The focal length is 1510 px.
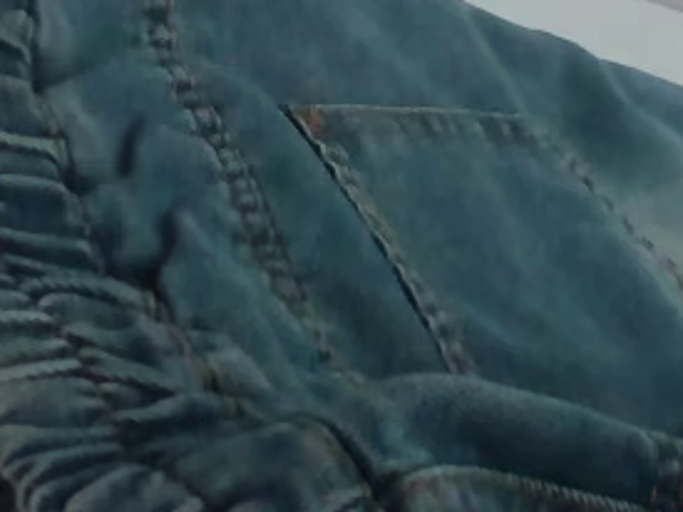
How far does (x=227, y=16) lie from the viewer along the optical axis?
405mm

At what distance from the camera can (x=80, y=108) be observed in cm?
35.5

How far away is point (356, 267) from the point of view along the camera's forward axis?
1.249 feet

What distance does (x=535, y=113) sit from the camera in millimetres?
489

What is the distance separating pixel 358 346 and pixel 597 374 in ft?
0.263

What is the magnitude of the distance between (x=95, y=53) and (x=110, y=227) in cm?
5.2

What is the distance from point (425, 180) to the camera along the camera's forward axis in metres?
0.426

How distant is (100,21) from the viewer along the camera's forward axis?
0.371 metres

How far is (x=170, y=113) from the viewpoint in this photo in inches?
14.68

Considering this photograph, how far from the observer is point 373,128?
425 millimetres

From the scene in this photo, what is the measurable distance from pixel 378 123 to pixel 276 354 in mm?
110

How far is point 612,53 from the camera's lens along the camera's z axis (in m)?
0.596

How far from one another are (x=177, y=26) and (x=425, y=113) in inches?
3.45

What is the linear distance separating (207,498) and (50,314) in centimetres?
5.4

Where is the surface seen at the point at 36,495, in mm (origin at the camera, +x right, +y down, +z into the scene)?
(-54, 42, 265)

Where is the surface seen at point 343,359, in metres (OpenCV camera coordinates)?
(0.001, 0.025, 0.360)

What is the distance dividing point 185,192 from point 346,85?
8.7 cm

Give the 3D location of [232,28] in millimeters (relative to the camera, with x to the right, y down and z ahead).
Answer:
(-29, -61, 406)
